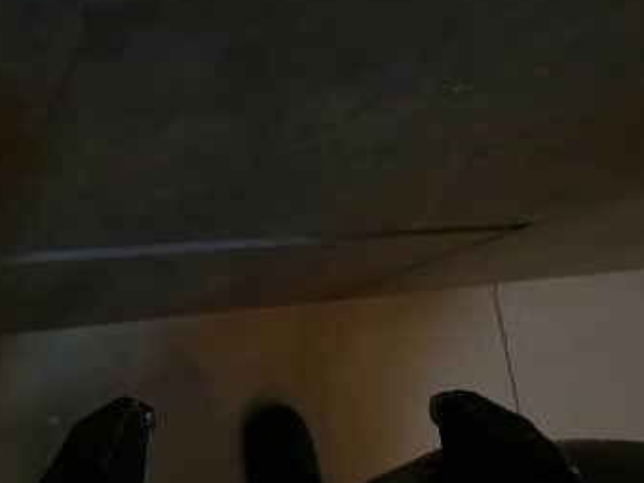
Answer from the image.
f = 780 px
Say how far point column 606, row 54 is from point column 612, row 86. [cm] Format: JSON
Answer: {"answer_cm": 3.2}
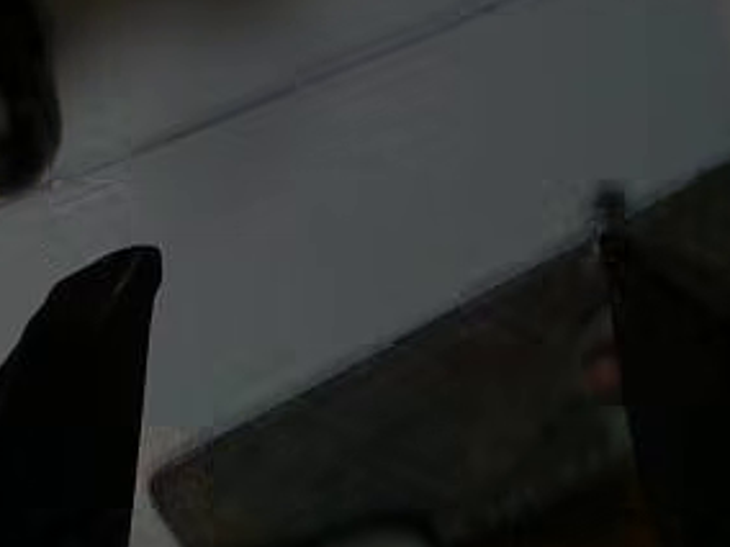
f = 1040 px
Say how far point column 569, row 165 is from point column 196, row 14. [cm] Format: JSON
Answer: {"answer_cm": 26.8}
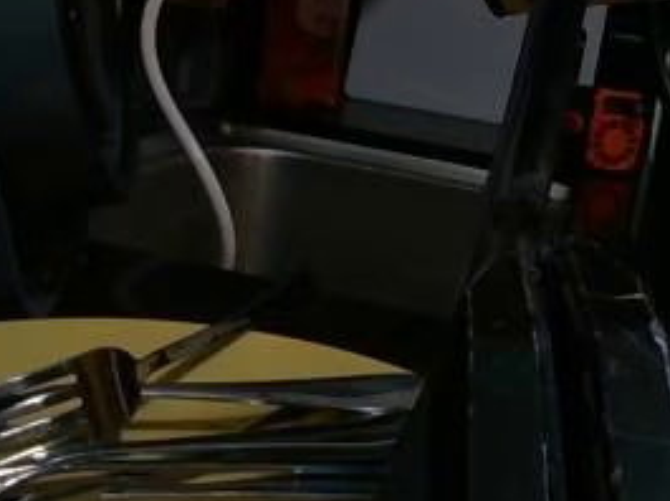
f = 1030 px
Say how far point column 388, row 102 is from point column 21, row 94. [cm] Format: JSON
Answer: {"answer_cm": 61.2}
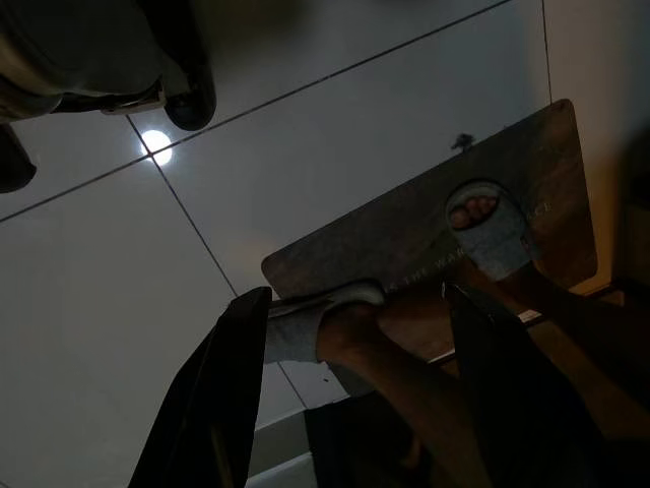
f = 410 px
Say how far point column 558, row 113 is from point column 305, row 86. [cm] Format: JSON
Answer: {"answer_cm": 40.4}
